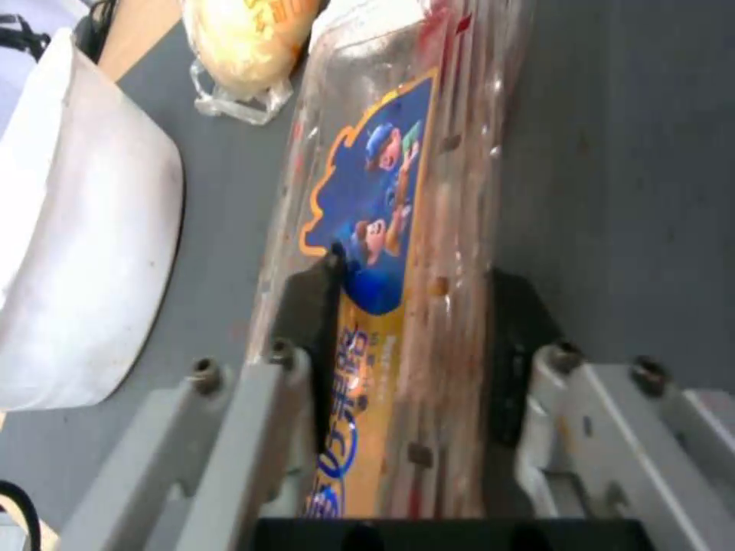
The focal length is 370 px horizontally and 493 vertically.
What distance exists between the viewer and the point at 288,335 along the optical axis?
0.318 ft

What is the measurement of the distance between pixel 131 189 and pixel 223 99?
86mm

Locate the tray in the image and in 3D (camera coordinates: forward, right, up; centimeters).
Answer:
(399, 191), at (14.0, 1.1, 2.3)

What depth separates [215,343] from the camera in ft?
0.773

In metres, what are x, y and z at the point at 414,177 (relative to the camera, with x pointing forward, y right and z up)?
(0.138, 0.016, 0.027)

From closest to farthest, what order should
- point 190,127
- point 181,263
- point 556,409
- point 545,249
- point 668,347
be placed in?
point 556,409
point 668,347
point 545,249
point 181,263
point 190,127

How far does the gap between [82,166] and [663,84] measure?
0.296 meters

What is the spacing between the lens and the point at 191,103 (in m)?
0.349

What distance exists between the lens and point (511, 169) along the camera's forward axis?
14.4 centimetres

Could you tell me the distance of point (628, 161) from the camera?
0.123 metres

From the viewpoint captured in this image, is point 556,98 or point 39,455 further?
point 39,455

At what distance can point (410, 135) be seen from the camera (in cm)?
14.4

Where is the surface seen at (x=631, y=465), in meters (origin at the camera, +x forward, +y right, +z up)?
(0.062, 0.044, -0.024)

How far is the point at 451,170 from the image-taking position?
134 millimetres

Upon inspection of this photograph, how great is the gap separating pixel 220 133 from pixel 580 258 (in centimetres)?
27.2

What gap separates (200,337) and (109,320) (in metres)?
0.068

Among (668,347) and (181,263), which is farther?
(181,263)

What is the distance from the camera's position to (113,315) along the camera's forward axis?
0.256 meters
